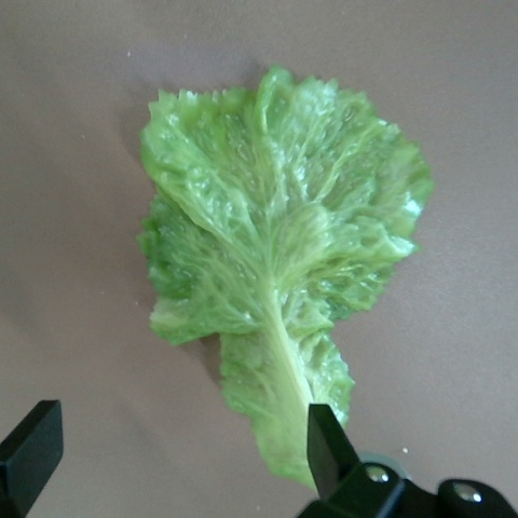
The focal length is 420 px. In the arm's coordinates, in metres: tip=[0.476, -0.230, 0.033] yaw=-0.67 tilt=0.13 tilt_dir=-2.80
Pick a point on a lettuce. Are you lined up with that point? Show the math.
Lettuce: at (289, 202)
Spot straight below the gripper: (198, 369)
Error right in the image ~ 0.039 m
Error up in the image ~ 0.081 m
Image right, in the arm's axes = (cos(yaw), sin(yaw)) = (cos(-0.67), sin(-0.67)) = (0.784, -0.621)
Image up, in the arm's axes = (-sin(yaw), cos(yaw)) = (0.621, 0.784)
Move = error right * image right + error up * image up = 0.039 * (0.784, -0.621) + 0.081 * (0.621, 0.784) = (0.081, 0.039) m
Goal = tip + move = (0.476, -0.230) + (0.081, 0.039) = (0.557, -0.191) m
Length of the move = sqrt(0.081**2 + 0.039**2) = 0.090 m
Lined up (within 0.02 m)? 0.090 >= 0.02, so no
